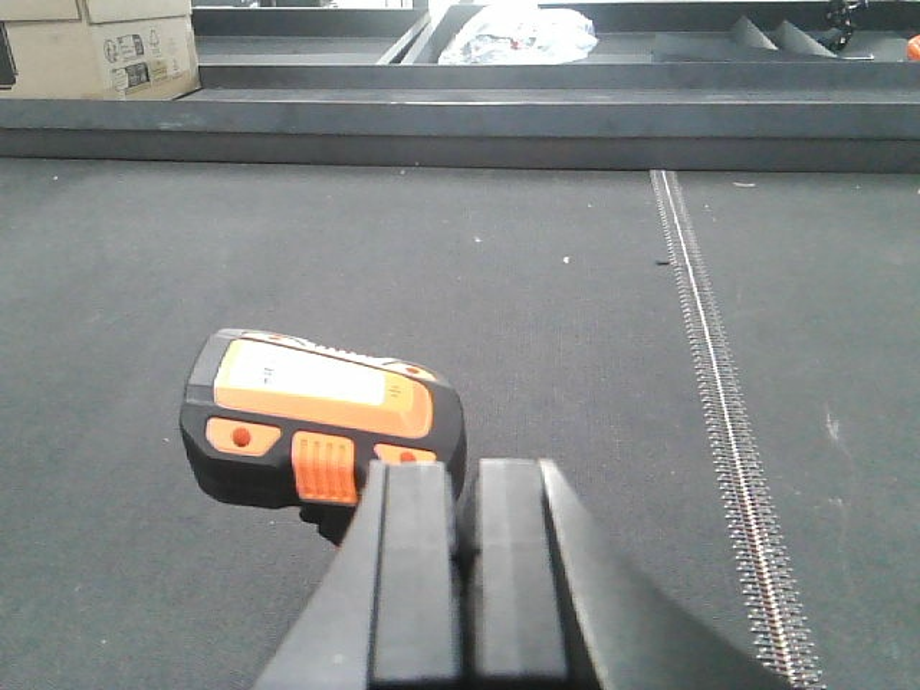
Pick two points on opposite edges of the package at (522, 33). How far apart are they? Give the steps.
Real size: about 28.6 cm
Endpoints: (459, 33), (592, 33)
Apparent size = 592 - 459 = 133 px
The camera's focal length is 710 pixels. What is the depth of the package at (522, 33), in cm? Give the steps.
Distance from the camera = focal length * real size / apparent size = 710 * 28.6 / 133 = 152.7 cm
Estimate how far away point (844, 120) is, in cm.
77.4
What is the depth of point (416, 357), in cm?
56.1
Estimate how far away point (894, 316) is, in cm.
58.1
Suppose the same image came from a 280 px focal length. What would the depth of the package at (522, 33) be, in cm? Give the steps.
Distance from the camera = focal length * real size / apparent size = 280 * 28.6 / 133 = 60.2 cm
